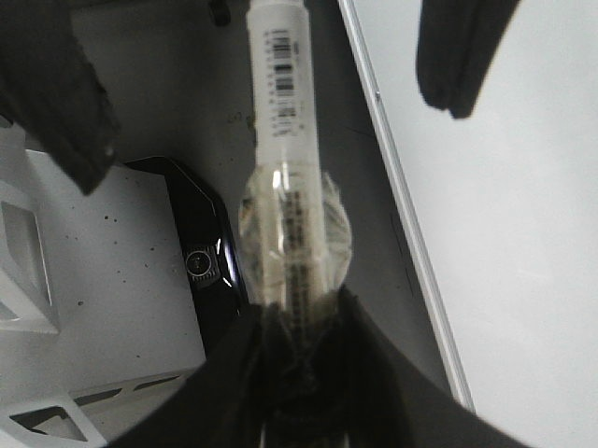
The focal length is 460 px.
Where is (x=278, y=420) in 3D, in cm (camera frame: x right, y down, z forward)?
(-0.2, 3.0, 6.6)

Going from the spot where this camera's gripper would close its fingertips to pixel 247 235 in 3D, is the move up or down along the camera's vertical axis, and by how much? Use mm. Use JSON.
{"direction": "up", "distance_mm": 26}

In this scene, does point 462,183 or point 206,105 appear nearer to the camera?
point 462,183

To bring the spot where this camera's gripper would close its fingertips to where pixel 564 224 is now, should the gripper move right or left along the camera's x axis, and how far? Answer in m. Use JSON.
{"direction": "right", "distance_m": 0.179}

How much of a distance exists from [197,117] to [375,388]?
115.5 centimetres

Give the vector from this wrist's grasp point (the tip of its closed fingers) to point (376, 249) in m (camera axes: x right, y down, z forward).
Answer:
(0.193, 0.057, 1.009)

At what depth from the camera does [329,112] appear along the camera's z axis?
46.84 inches

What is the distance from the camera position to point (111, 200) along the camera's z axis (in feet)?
2.309

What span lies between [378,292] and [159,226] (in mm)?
548

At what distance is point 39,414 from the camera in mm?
450

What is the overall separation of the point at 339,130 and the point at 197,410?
114.5 cm

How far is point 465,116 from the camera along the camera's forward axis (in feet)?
0.360

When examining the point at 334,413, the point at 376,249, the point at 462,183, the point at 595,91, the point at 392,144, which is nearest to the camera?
the point at 334,413

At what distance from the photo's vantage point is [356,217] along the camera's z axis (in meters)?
1.140

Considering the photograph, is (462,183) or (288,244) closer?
(288,244)

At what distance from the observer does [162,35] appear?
47.28 inches

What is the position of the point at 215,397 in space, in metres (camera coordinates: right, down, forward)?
(-0.013, 0.029, 0.073)

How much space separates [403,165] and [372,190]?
28.92 inches

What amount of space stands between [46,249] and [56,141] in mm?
502

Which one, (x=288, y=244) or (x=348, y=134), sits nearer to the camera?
(x=288, y=244)

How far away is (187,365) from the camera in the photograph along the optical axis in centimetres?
78.3

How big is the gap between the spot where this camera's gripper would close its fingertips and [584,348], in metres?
0.277

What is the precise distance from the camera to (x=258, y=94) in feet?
0.356

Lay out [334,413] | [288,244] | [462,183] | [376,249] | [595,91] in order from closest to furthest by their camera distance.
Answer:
[334,413] < [288,244] < [595,91] < [462,183] < [376,249]

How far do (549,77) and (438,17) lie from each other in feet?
0.890

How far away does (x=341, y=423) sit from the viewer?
0.065 metres

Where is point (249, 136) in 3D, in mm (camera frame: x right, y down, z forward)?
(-117, -195, 1167)
